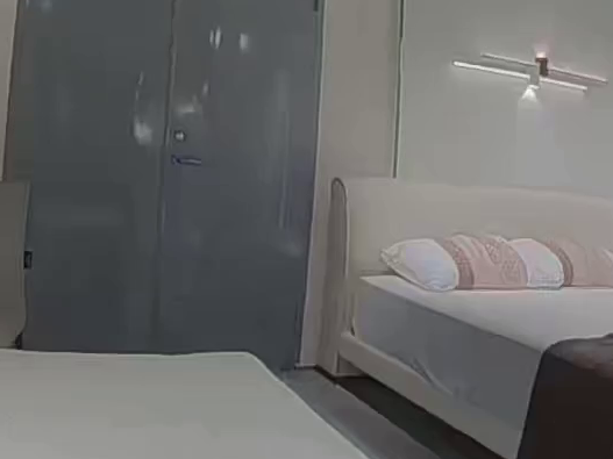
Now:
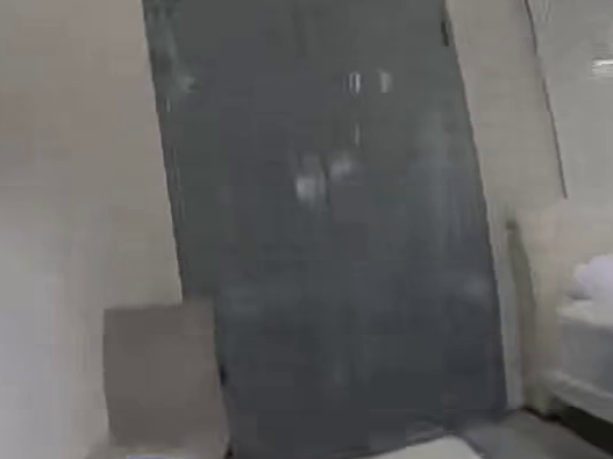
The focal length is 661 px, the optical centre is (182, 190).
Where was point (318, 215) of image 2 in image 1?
[150, 152]
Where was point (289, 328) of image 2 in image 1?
[100, 243]
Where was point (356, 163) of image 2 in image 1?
[199, 109]
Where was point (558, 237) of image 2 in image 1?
[380, 211]
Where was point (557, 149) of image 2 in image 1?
[396, 132]
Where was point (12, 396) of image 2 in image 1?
out of view
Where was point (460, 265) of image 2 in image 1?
[278, 218]
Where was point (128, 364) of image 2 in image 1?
out of view
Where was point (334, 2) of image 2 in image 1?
out of view
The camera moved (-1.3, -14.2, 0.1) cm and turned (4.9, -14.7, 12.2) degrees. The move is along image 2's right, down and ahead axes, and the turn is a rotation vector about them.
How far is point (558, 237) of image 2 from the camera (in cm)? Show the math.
In image 1: (380, 211)
Lens distortion: too large to triangulate
Depth by eye ≈ 264.1 cm
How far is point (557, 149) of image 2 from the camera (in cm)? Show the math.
In image 1: (396, 132)
Lens distortion: too large to triangulate
Depth by eye ≈ 287.9 cm
